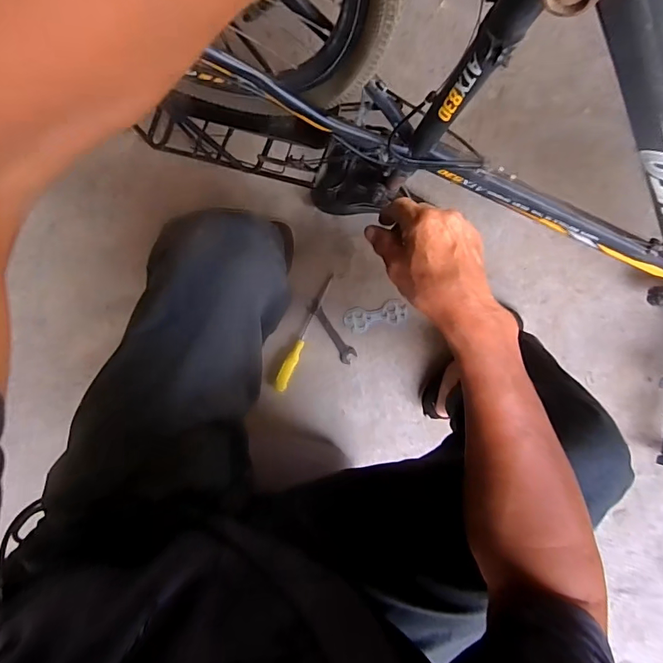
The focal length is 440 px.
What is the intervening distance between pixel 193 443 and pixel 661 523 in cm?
94.5

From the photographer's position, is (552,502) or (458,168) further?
(458,168)

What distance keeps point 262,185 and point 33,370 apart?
0.592 metres

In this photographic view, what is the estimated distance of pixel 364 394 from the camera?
870 mm

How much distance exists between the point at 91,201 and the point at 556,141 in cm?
95.4

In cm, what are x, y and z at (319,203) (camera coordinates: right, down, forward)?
(-2.4, -25.3, 85.9)

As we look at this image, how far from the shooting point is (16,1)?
110 millimetres

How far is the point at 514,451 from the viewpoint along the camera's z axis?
1.060ft

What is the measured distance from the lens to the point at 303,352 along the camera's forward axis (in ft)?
2.843

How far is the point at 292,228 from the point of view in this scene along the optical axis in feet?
2.838

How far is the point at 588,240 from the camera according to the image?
654mm

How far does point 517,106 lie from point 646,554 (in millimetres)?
938

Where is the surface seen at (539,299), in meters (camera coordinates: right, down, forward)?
(0.416, -0.064, 0.873)

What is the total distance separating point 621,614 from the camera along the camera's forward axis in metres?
0.883

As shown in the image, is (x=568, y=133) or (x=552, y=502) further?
(x=568, y=133)

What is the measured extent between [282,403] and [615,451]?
0.605m

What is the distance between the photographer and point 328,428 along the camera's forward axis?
875 mm

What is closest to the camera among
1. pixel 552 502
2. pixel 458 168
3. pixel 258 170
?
pixel 552 502

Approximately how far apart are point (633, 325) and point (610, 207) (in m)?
0.240

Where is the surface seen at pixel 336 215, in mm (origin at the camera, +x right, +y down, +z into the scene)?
(9, -228, 861)

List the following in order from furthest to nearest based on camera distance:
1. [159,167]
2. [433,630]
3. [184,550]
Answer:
[159,167] → [433,630] → [184,550]

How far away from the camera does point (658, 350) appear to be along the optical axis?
33.82 inches

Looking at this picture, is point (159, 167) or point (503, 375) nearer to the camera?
point (503, 375)
